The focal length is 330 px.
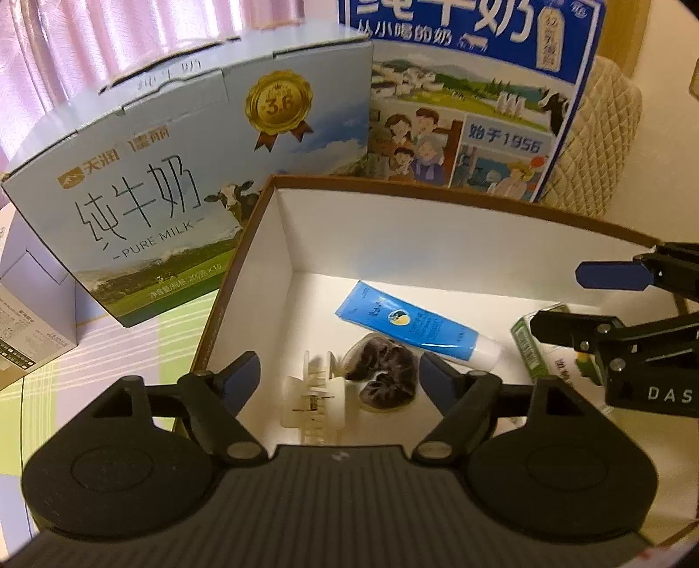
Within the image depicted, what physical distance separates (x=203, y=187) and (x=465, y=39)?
0.240 metres

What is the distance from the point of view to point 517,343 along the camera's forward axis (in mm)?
257

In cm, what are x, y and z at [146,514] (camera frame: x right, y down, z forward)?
(-3.3, 4.0, 3.7)

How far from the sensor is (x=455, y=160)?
0.303 m

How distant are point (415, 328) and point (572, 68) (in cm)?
27.4

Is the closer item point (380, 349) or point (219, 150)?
point (219, 150)

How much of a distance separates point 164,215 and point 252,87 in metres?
0.112

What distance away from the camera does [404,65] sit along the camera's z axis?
0.772 ft

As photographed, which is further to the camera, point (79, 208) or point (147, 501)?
point (79, 208)

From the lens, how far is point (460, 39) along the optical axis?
0.201 metres

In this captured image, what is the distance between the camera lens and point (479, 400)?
0.080 m

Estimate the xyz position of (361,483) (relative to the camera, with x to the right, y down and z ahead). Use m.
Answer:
(0.004, 0.038, 0.052)

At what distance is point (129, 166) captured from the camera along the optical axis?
17.0 centimetres

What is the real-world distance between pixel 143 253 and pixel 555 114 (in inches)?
15.01

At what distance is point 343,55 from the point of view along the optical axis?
0.182 meters

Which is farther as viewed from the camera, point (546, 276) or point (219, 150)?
point (546, 276)

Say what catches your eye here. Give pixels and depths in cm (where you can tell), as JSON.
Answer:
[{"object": "dark scrunchie", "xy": [384, 380], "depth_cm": 22.2}, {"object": "small green carton", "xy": [529, 344]}, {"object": "blue tube", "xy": [410, 323], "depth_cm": 26.9}, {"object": "pale-blue milk carton case", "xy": [175, 174], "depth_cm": 19.3}]

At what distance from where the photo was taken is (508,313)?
0.924 feet
